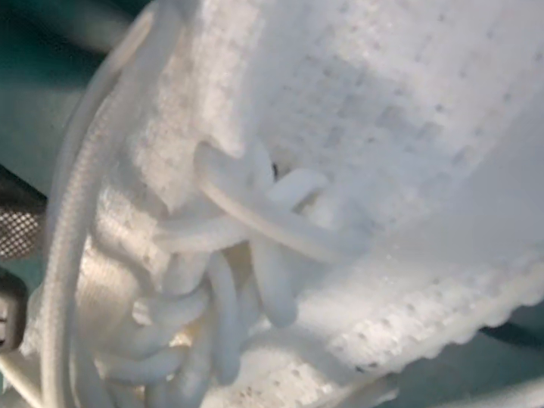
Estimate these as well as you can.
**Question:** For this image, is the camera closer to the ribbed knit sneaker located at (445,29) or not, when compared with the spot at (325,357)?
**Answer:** Yes

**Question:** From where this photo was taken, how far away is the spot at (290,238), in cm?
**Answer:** 8.9 centimeters

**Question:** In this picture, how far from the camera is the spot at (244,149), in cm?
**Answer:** 8.5 centimeters

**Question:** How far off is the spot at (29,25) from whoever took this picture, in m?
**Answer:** 0.129 meters

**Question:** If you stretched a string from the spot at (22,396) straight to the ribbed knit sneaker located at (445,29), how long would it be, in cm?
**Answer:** 10.5 centimeters

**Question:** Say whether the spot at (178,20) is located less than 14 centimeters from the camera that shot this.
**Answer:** Yes

